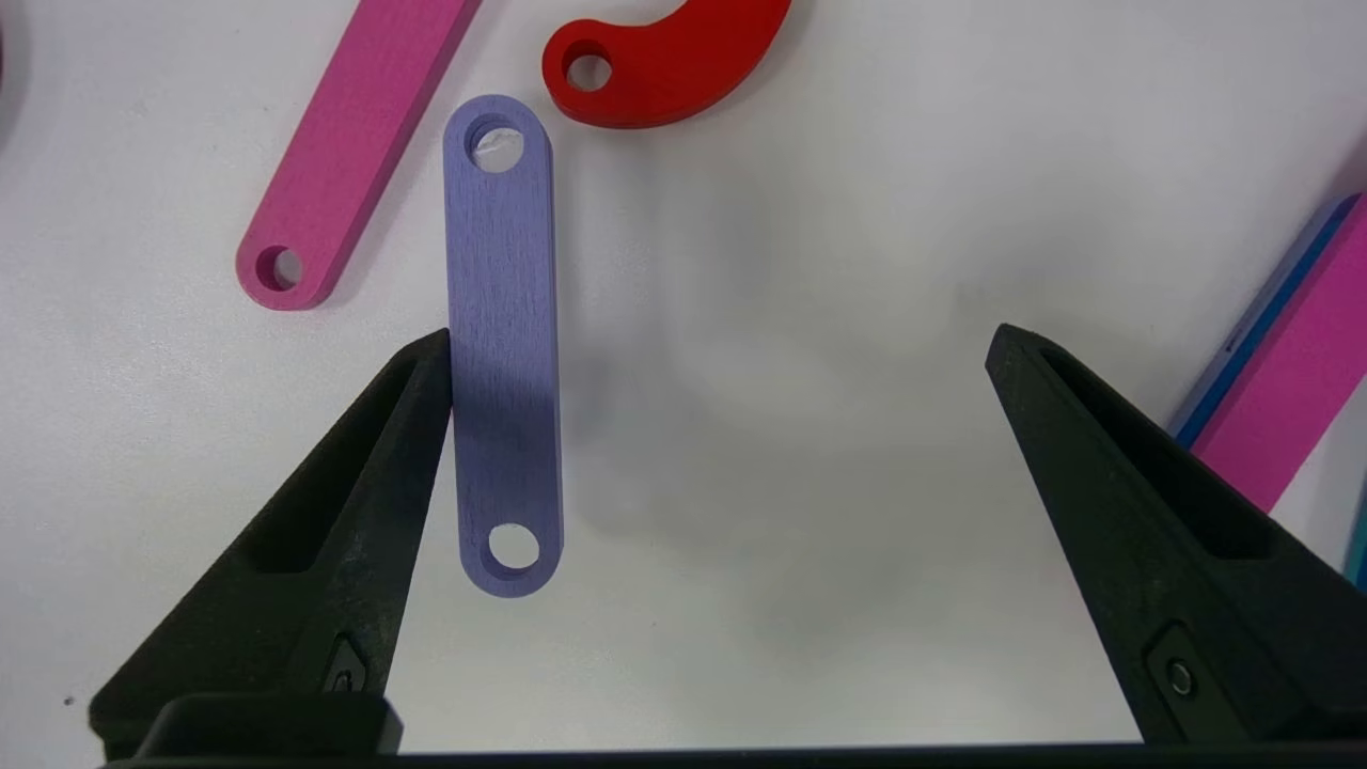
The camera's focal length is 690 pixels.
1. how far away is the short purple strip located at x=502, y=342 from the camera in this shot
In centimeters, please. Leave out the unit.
12.0
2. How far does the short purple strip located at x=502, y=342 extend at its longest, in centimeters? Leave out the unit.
8.6
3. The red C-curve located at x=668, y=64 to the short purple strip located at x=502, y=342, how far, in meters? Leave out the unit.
0.065
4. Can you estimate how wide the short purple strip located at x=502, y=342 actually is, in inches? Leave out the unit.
0.8
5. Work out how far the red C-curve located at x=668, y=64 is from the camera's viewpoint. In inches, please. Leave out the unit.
5.4
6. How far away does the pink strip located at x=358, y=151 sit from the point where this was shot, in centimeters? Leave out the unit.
13.6
